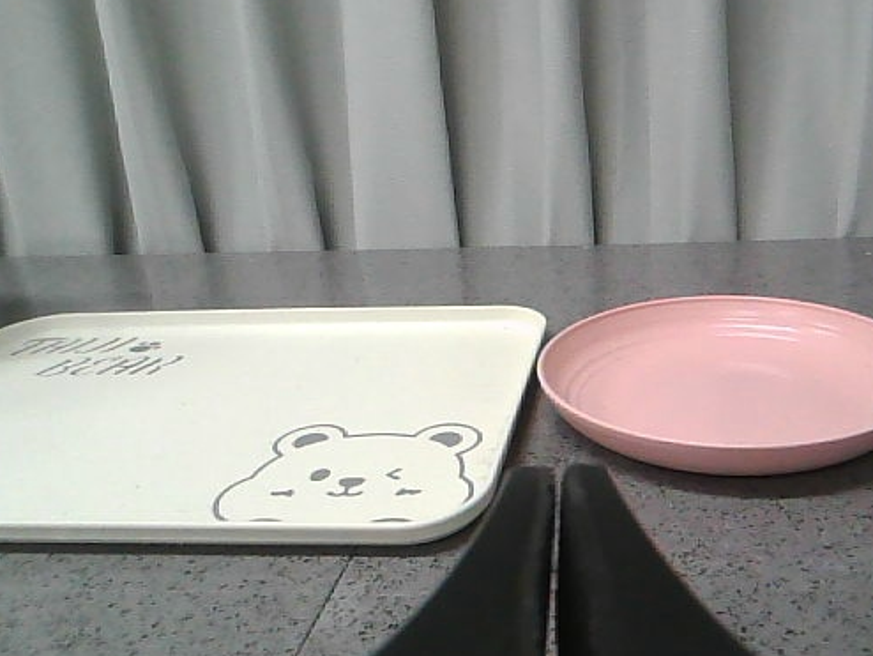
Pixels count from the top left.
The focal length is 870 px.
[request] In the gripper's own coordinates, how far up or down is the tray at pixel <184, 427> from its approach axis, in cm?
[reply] Down by 15.6 cm
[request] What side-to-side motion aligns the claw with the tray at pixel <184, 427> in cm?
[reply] Left by 19.7 cm
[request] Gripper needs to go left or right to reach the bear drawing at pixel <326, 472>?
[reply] Left
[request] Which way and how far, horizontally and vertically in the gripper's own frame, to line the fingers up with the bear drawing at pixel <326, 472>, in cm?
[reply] Left by 10.7 cm and down by 14.9 cm
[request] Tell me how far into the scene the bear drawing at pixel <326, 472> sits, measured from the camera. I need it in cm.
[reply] 41.3 cm
